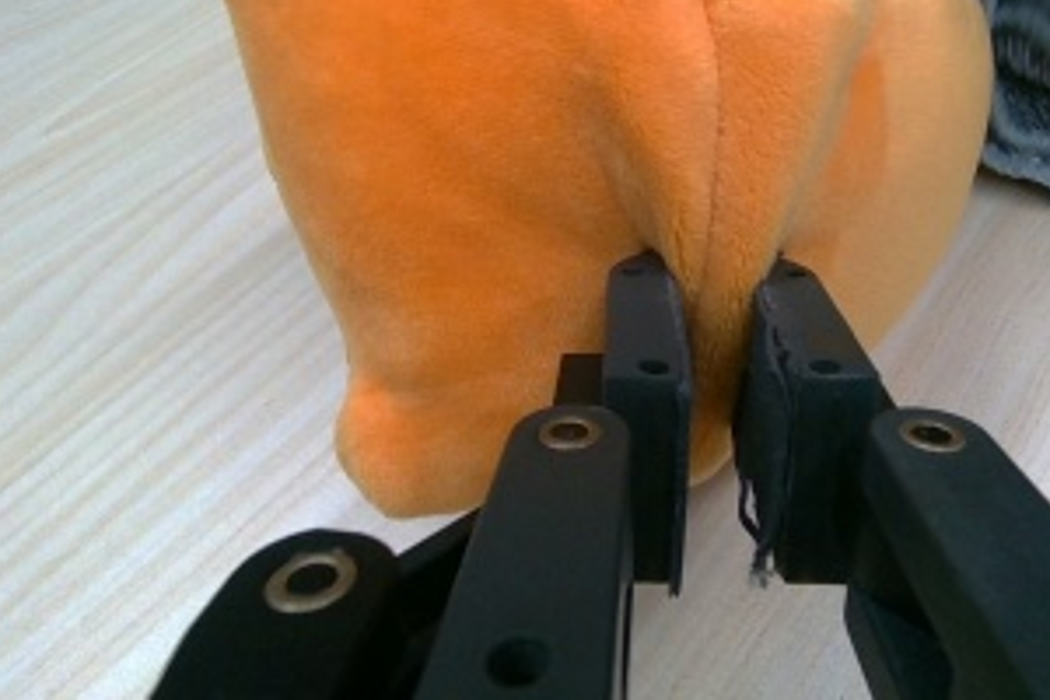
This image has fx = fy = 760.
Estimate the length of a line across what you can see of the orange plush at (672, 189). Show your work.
Physical size: about 10.4 cm
Opposite edges: (281, 189), (967, 189)
Size in the image = 967 - 281 = 686 px
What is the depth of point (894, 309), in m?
0.14
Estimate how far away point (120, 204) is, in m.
0.21
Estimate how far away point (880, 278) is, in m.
0.12
